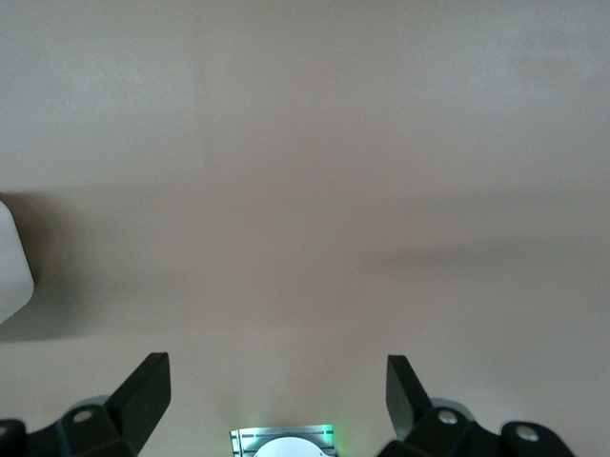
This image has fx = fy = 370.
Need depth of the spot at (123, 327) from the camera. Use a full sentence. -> From where the picture was taken, the spot at (123, 327) is about 63 centimeters away.
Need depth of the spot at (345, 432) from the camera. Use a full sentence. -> From where the picture was taken, the spot at (345, 432) is about 70 centimeters away.
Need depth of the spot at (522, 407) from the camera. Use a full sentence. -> From where the picture was taken, the spot at (522, 407) is about 69 centimeters away.
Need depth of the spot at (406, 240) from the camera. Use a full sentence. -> From where the picture was taken, the spot at (406, 240) is about 59 centimeters away.
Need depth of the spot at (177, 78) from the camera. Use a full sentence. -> From where the picture was taken, the spot at (177, 78) is about 51 centimeters away.
